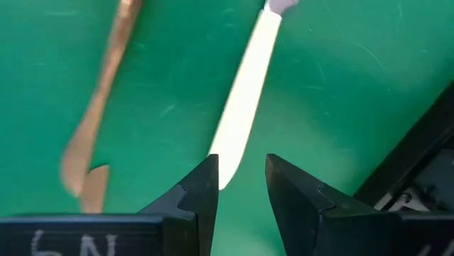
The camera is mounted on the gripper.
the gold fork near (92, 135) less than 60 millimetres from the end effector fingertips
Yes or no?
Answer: no
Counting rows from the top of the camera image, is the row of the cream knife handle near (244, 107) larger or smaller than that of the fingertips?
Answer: Smaller.
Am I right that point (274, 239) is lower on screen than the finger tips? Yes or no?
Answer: Yes.
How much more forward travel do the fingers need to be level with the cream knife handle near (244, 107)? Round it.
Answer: Approx. 3 centimetres.
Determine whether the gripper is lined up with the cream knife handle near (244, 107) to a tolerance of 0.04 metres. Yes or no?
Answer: yes
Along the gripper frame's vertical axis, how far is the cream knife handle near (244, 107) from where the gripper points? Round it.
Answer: Up by 2 centimetres.
